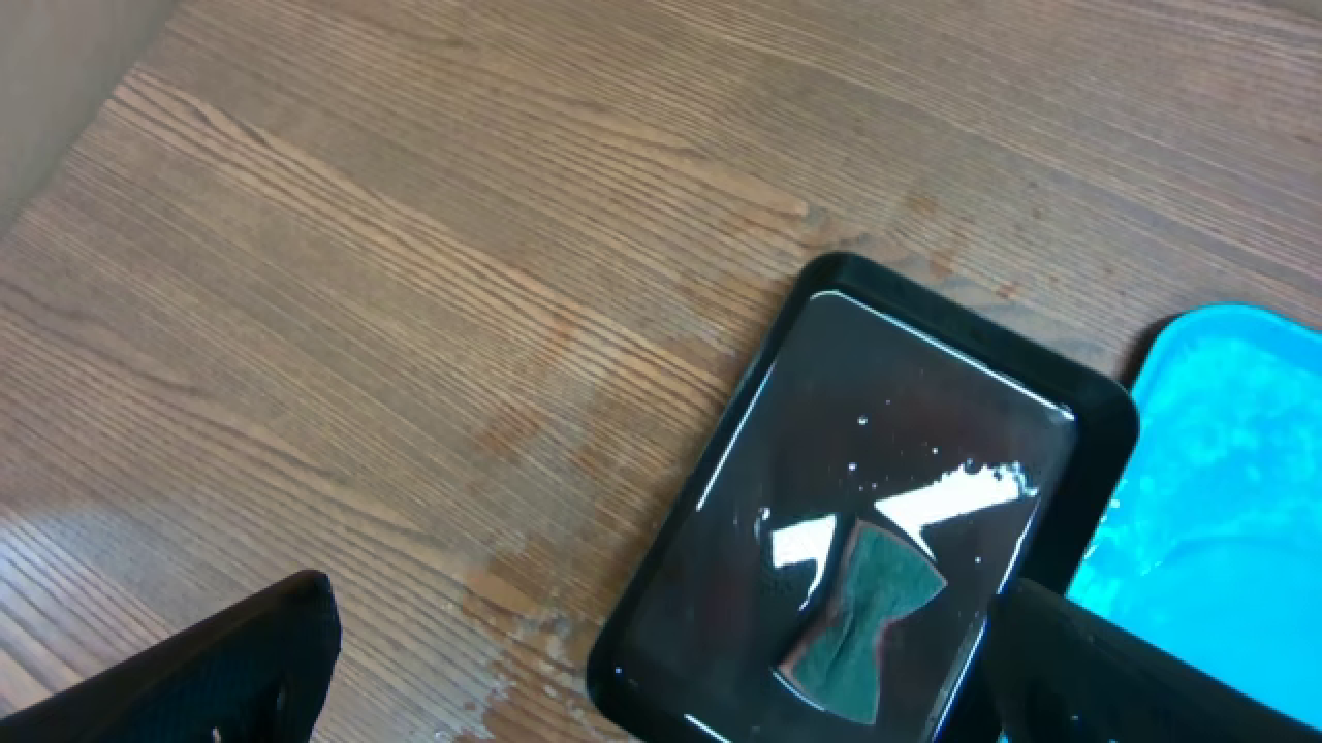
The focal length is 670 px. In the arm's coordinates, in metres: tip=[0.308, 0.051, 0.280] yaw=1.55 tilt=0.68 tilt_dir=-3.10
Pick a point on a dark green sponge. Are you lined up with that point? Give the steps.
Dark green sponge: pixel (889, 578)
Going straight down, the gripper lands at: (687, 544)
Error right in the picture ≈ 0.109 m
Error up in the picture ≈ -0.017 m
Picture right, in the arm's axes = (cos(yaw), sin(yaw)) = (cos(1.55), sin(1.55)) = (0.021, 1.000)
Picture up, in the arm's axes = (-sin(yaw), cos(yaw)) = (-1.000, 0.021)
Move = error right × picture right + error up × picture up = 0.109 × (0.021, 1.000) + (-0.017) × (-1.000, 0.021) = (0.019, 0.109) m
Target = tip + move = (0.308, 0.051) + (0.019, 0.109) = (0.327, 0.160) m
Distance to move = √(0.019² + 0.109²) = 0.111 m
Lined up (within 0.02 m)? 0.111 ≥ 0.02, so no
